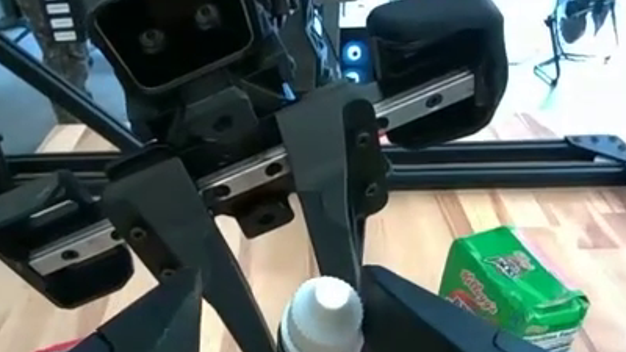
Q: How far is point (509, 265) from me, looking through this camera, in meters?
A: 0.315 meters.
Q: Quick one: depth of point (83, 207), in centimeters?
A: 17.3 centimeters.
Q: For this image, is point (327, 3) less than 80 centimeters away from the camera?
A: No.
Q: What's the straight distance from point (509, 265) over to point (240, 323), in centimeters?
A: 22.6 centimeters.
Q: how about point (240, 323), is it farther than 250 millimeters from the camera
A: No.
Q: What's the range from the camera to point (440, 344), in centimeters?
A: 7.3 centimeters.
